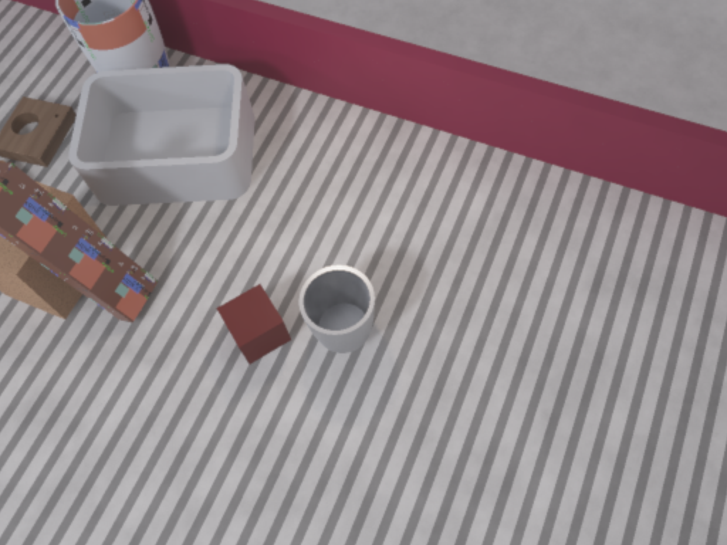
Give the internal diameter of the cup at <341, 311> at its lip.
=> 65 mm.
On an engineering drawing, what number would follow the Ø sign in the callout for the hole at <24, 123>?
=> 34 mm.
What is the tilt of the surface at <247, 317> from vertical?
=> 90 degrees.
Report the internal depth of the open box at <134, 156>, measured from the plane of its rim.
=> 65 mm.
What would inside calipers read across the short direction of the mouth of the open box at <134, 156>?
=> 121 mm.
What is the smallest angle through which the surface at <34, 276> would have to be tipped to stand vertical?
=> 0 degrees.
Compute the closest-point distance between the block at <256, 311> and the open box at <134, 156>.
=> 143 mm.
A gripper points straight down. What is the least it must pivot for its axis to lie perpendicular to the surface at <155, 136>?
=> 0 degrees.
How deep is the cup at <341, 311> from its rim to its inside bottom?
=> 66 mm.
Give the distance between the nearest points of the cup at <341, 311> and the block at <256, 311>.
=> 20 mm.
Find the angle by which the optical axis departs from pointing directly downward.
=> 27 degrees.
